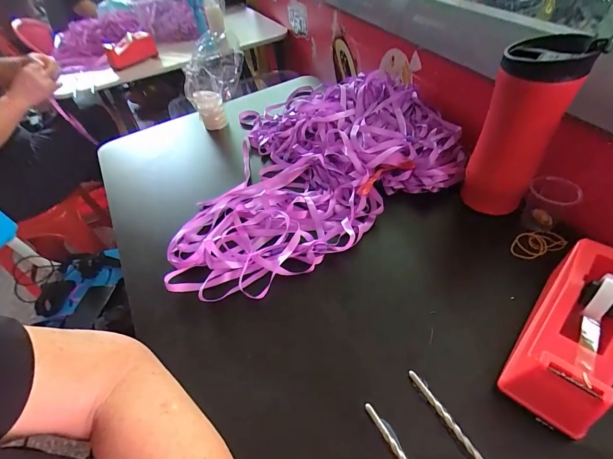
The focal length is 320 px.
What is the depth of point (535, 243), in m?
0.372
